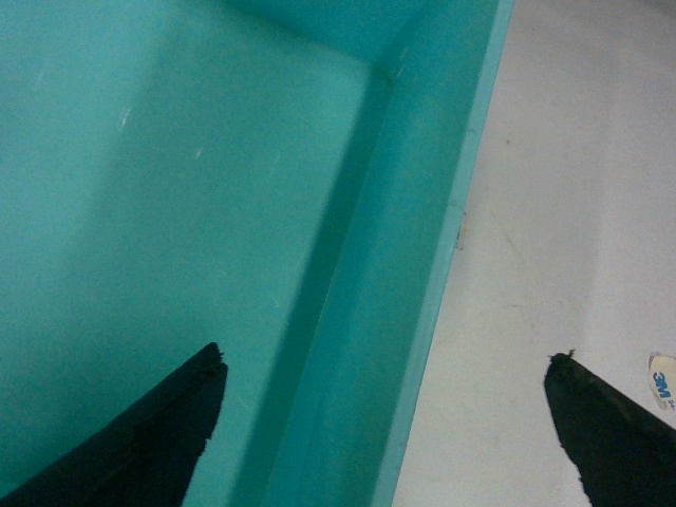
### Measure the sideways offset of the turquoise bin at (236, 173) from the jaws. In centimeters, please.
I'd say 6.0 cm left.

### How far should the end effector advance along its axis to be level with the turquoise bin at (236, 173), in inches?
4.3 in or so.

